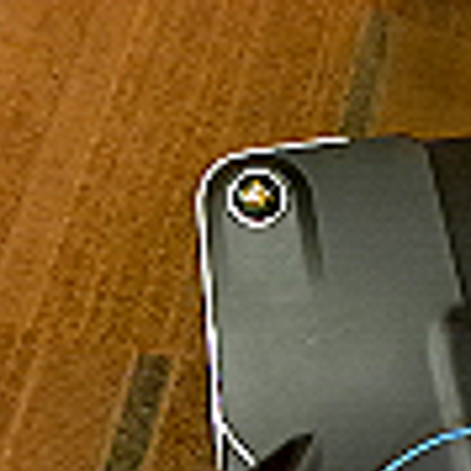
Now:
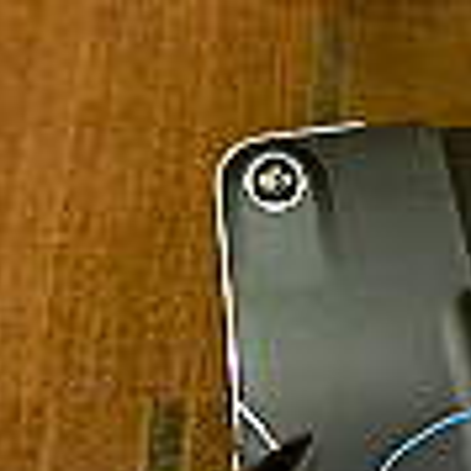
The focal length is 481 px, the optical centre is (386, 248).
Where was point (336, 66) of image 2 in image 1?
[376, 61]
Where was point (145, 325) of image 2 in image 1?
[147, 277]
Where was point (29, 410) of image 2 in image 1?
[23, 336]
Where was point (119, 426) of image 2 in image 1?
[103, 368]
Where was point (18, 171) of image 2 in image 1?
[58, 111]
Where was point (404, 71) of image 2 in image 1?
[442, 78]
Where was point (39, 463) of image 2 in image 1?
[21, 389]
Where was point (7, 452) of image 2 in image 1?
out of view
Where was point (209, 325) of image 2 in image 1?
hidden
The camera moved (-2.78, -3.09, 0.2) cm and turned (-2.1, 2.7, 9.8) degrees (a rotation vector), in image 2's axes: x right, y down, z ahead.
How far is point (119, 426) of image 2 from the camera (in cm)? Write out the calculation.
In image 1: (103, 368)
Lens distortion: small
Corrected for the turn = (103, 368) rotated by (2.1, -2.7, -9.8) degrees = (99, 402)
Shift in y = 402 - 426 = -24 px
Pixels from centre = 402 - 248 = 154 px
Depth = (focal length * move down - pixels from centre * move ahead) / shift = (481 * (-3.09) - 154 * 0.2) / (-24) = (-1486.29 - 30.8) / (-24) = -1517.09 / (-24) = 63.2 cm
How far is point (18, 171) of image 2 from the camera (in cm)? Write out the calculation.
In image 1: (58, 111)
Lens distortion: small
Corrected for the turn = (58, 111) rotated by (2.1, -2.7, -9.8) degrees = (-1, 149)
Shift in y = 149 - 171 = -22 px
Pixels from centre = 149 - 248 = -99 px
Depth = (focal length * move down - pixels from centre * move ahead) / shift = (481 * (-3.09) - (-99) * 0.2) / (-22) = (-1486.29 - (-19.8)) / (-22) = -1466.49 / (-22) = 66.7 cm
